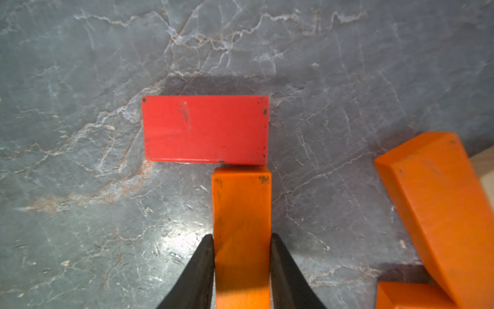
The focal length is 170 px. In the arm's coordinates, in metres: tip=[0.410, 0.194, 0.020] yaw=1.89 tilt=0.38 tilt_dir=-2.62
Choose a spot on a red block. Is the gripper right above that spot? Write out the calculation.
Red block: pixel (205, 129)
Spot straight below the gripper: (243, 248)
Error right in the picture: about -0.018 m
Error up in the picture: about 0.060 m
Picture right, in the arm's axes = (cos(yaw), sin(yaw)) = (cos(1.89), sin(1.89)) = (-0.314, 0.949)
Picture up, in the arm's axes = (-sin(yaw), cos(yaw)) = (-0.949, -0.314)
Move = error right * picture right + error up * picture up = -0.018 * (-0.314, 0.949) + 0.060 * (-0.949, -0.314) = (-0.051, -0.036) m
Goal = tip + move = (0.410, 0.194) + (-0.051, -0.036) = (0.359, 0.158) m
Length of the move = sqrt((-0.051)^2 + (-0.036)^2) = 0.062 m
Lined up (within 0.02 m)? 0.062 >= 0.02, so no
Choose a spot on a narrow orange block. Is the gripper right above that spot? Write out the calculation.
Narrow orange block: pixel (241, 203)
Spot straight below the gripper: (243, 248)
Error right in the picture: about 0.000 m
Error up in the picture: about 0.028 m
Picture right, in the arm's axes = (cos(yaw), sin(yaw)) = (cos(1.89), sin(1.89)) = (-0.314, 0.949)
Picture up, in the arm's axes = (-sin(yaw), cos(yaw)) = (-0.949, -0.314)
Move = error right * picture right + error up * picture up = 0.000 * (-0.314, 0.949) + 0.028 * (-0.949, -0.314) = (-0.027, -0.009) m
Goal = tip + move = (0.410, 0.194) + (-0.027, -0.009) = (0.383, 0.185) m
Length of the move = sqrt((-0.027)^2 + (-0.009)^2) = 0.028 m
Lined up (within 0.02 m)? 0.028 >= 0.02, so no
